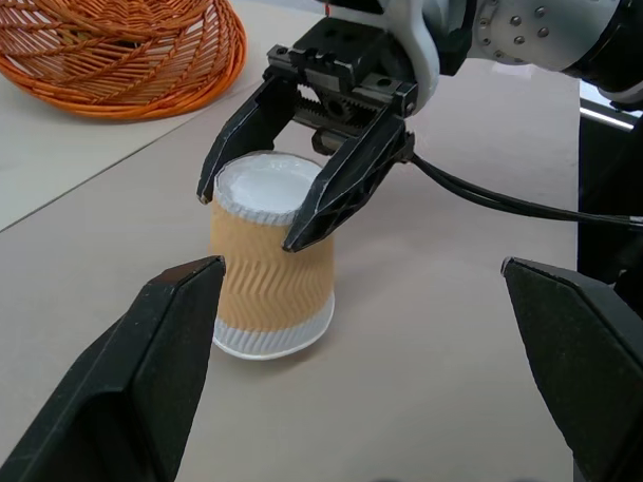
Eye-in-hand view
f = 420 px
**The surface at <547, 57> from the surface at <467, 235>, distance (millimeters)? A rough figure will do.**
Somewhere around 129 millimeters.

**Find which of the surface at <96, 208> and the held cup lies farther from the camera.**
That would be the surface at <96, 208>.

